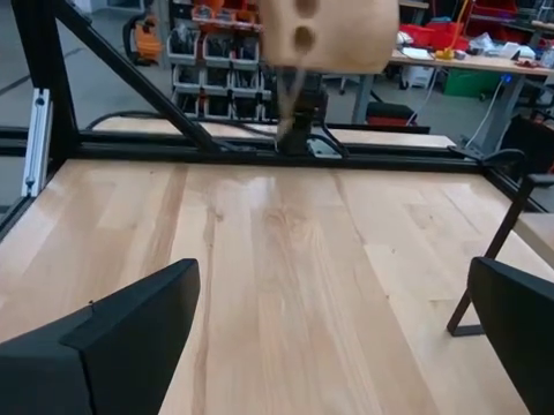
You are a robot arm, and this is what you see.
With pixel (124, 390) as zero, what's the depth of pixel (224, 82) (centimetres)? Return JSON.
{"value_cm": 209.3}

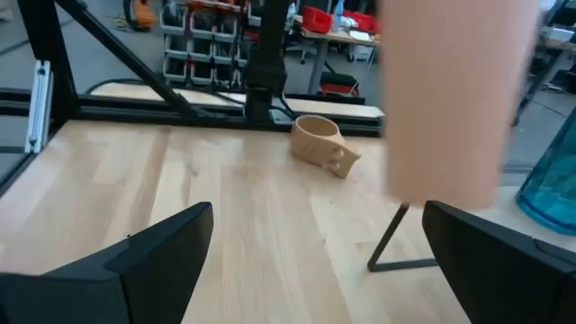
With pixel (173, 57) as zero, what's the depth of pixel (303, 83) (centimetres)? Return JSON.
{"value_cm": 125.5}

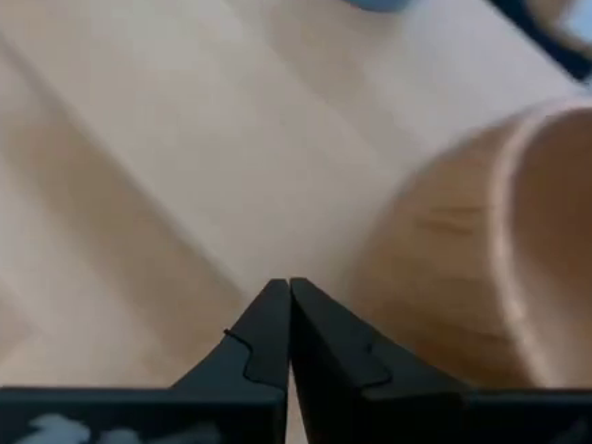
With pixel (276, 169) as zero, what's the depth of pixel (333, 31) (centimetres)? Return JSON.
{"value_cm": 3.4}

